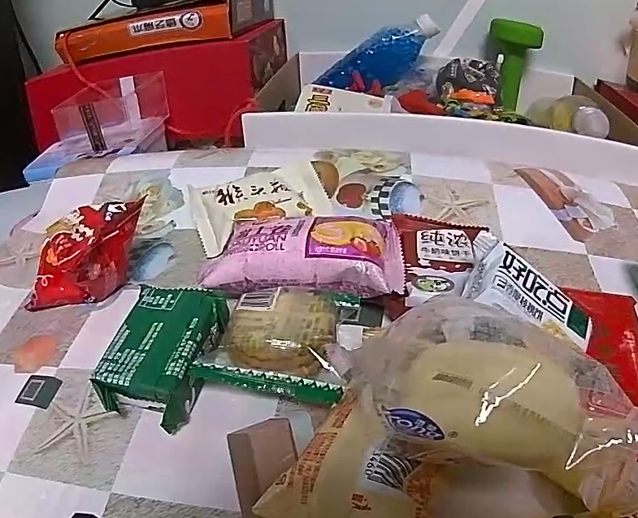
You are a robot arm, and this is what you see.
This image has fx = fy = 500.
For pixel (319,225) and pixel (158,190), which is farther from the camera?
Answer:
pixel (158,190)
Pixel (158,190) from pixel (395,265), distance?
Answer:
8.2 inches
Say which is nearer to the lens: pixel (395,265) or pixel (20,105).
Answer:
pixel (395,265)
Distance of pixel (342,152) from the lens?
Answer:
15.7 inches
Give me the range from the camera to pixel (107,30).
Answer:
20.8 inches
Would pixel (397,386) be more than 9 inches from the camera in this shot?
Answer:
no
